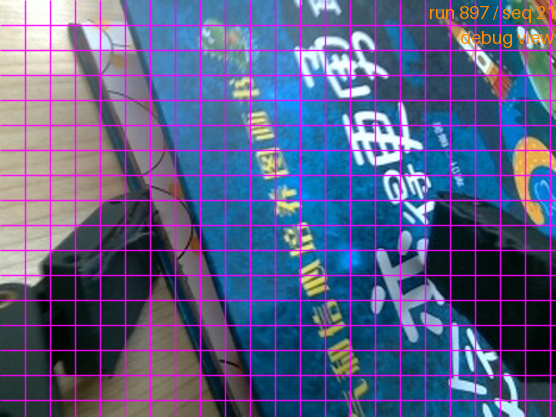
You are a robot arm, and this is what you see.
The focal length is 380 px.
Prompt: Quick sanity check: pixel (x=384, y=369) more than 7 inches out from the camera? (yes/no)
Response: no

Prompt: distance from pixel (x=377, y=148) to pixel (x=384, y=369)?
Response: approx. 2.4 inches

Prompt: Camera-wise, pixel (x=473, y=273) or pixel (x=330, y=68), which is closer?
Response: pixel (x=473, y=273)

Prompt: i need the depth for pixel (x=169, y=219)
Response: approx. 3.8 inches

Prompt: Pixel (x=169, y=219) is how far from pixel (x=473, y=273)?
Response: approx. 2.8 inches

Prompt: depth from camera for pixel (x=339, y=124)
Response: approx. 4.3 inches

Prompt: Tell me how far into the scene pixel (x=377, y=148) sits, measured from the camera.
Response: approx. 4.6 inches

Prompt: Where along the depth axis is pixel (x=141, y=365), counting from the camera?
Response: approx. 3.5 inches

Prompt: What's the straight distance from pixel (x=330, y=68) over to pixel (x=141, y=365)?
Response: approx. 3.9 inches

